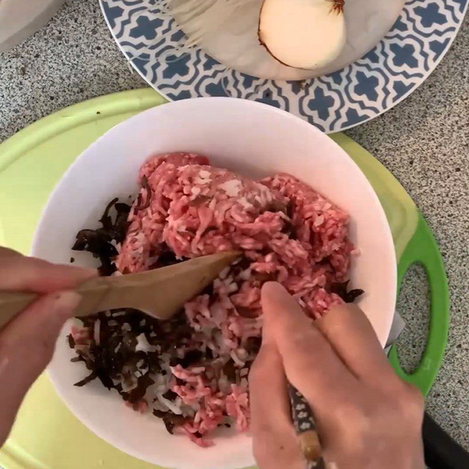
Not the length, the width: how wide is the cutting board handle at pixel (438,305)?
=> 4.0 centimetres
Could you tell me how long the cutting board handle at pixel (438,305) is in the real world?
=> 13.5 centimetres
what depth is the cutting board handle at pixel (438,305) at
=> 63.9 centimetres
